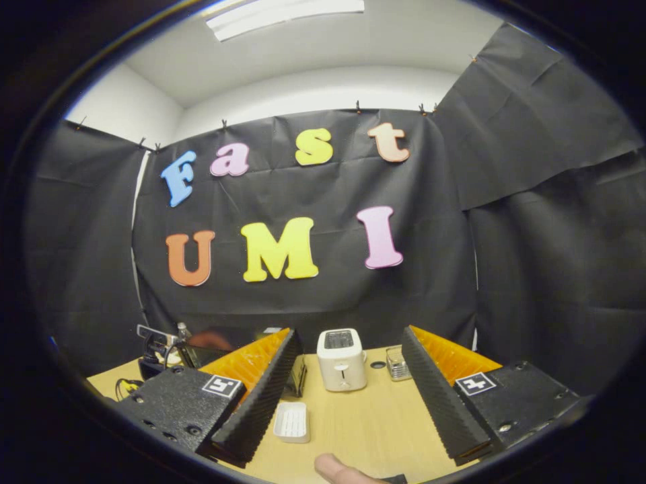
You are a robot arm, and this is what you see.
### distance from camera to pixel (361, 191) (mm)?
Close to 1027 mm.

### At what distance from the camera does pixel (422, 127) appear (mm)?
Maybe 1015 mm.

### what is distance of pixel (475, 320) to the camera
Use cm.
It's 85.0 cm away.

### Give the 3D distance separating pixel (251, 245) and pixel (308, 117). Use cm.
88.7 cm or so.

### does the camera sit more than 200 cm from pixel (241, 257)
No.

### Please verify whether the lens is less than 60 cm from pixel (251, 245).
No.

